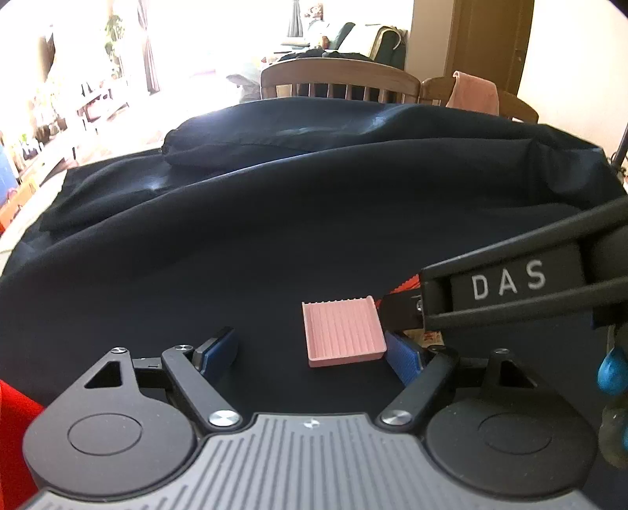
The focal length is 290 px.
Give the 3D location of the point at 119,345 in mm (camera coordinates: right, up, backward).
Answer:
(-118, -51, -149)

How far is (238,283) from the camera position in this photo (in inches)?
7.07

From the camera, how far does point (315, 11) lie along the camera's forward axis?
3.058 meters

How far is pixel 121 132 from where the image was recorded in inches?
97.76

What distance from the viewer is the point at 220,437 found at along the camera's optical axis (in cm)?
5.5

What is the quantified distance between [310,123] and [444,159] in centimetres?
13.7

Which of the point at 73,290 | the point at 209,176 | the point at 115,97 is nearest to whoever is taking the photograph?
the point at 73,290

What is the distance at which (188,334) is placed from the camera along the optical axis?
0.159m

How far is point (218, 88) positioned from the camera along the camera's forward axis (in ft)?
8.786

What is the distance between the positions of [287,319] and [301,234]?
5.8 centimetres

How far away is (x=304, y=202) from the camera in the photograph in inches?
7.58

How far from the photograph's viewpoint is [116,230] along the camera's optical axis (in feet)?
0.540

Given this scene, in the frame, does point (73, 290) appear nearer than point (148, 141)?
Yes

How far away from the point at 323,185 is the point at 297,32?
15.044 ft

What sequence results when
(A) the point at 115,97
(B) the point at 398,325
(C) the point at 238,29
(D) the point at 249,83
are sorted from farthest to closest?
(C) the point at 238,29
(A) the point at 115,97
(D) the point at 249,83
(B) the point at 398,325

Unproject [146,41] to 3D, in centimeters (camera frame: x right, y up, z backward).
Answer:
(-230.6, 312.4, -277.2)

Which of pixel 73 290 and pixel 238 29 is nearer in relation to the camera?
pixel 73 290

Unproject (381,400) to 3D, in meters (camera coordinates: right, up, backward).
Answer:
(0.037, -0.071, -0.137)

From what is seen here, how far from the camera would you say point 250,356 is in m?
0.153

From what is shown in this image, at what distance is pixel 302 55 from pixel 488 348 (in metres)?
2.145

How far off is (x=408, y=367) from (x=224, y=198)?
0.471 ft

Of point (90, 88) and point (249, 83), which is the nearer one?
point (249, 83)

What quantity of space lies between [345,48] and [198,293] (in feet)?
7.632
